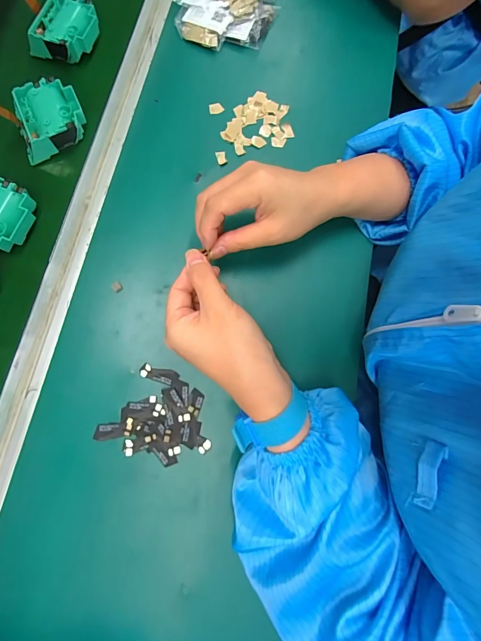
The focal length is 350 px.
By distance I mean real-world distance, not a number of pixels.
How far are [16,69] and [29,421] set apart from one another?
423 millimetres

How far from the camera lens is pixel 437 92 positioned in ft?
1.913

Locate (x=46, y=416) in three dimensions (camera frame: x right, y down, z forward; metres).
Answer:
(-0.188, 0.086, 0.340)

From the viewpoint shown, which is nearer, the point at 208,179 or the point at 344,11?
the point at 208,179

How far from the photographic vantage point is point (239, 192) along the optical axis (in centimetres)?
26.8

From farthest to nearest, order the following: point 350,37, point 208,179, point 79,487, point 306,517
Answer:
point 350,37 → point 208,179 → point 79,487 → point 306,517

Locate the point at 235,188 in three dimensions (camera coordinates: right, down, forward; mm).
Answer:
(-5, -110, 268)

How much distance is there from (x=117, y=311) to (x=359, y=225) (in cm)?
27.5

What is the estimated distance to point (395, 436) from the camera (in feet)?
0.957

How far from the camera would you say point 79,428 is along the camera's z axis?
1.127ft

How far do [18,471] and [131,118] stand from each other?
391 mm

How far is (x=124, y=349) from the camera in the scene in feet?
1.160

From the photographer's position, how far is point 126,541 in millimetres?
345

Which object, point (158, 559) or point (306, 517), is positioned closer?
point (306, 517)

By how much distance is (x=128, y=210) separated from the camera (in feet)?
1.182

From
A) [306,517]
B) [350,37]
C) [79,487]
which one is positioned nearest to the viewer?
[306,517]

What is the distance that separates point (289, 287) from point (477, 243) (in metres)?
0.187

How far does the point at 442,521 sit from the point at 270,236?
0.212 m

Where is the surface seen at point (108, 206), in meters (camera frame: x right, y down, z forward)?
(-0.150, -0.132, 0.362)

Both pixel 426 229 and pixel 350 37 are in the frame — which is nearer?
pixel 426 229

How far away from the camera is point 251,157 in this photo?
1.258 ft

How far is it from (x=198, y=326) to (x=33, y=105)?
31.2cm

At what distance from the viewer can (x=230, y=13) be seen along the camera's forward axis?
37.7 centimetres
